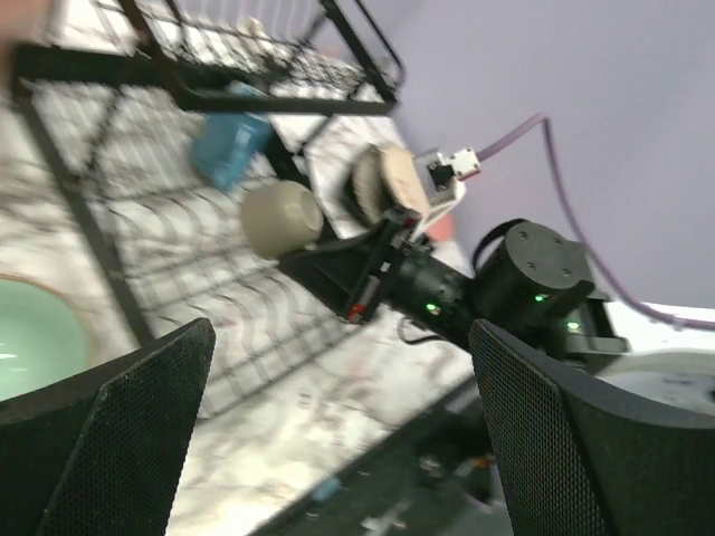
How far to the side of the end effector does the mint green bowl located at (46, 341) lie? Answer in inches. 8.2 in to the left, approximately.
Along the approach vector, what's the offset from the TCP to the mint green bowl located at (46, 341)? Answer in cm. Something like 7.2 cm.
